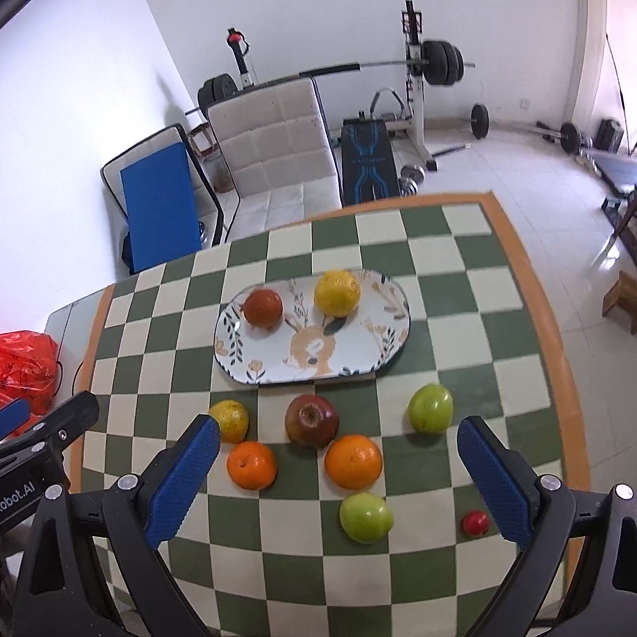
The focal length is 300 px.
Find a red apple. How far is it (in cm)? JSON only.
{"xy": [312, 421], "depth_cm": 32.2}
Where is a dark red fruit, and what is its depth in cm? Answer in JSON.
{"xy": [263, 308], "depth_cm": 39.6}
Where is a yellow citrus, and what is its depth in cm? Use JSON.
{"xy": [338, 293], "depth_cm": 38.0}
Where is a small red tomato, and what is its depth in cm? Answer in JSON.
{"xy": [475, 522], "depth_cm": 26.7}
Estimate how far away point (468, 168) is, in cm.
161.9
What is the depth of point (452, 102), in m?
1.68
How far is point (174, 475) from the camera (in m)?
0.07
